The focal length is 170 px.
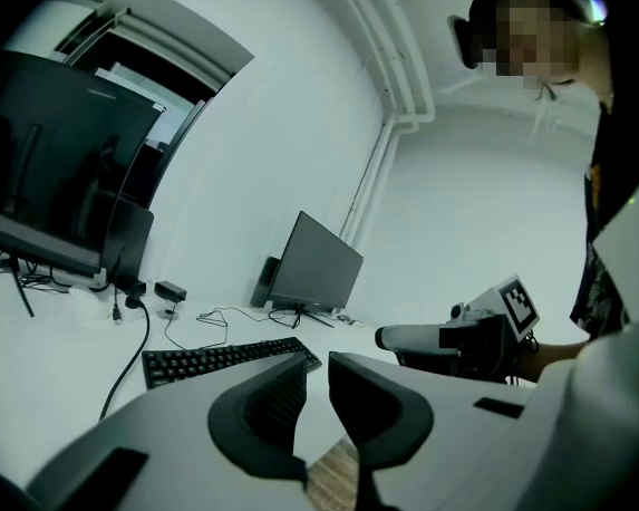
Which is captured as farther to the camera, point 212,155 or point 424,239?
point 424,239

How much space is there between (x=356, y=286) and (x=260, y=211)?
3.319 ft

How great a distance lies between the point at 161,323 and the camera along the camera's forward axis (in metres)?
0.315

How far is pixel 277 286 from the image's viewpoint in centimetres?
64.4

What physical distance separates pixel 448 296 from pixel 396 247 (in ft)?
1.811

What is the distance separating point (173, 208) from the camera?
0.465 metres

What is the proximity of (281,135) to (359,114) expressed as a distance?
0.849 meters

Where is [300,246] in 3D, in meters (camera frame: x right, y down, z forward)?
(-0.077, -0.039, 0.687)

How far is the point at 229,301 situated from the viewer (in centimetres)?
71.4

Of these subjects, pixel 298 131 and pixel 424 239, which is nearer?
pixel 298 131

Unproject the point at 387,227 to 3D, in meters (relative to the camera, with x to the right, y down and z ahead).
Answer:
(0.589, -0.251, 1.412)

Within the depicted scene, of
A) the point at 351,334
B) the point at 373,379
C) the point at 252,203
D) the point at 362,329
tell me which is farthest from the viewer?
the point at 362,329

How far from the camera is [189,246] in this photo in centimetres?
54.1

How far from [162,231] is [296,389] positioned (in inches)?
26.06

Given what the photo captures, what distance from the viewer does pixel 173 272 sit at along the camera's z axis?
1.670 ft

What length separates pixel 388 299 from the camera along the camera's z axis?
1.254m

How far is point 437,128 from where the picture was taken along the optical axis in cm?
138.7

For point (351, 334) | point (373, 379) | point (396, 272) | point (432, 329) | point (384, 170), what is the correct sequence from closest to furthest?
point (373, 379) → point (432, 329) → point (351, 334) → point (396, 272) → point (384, 170)

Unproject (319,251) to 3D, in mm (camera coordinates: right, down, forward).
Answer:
(0, -18, 778)

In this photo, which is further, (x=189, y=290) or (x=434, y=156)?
(x=434, y=156)

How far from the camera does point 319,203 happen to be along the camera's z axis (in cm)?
103.9

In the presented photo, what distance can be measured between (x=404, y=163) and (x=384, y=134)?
0.342 m

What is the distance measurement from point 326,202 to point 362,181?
0.500 m
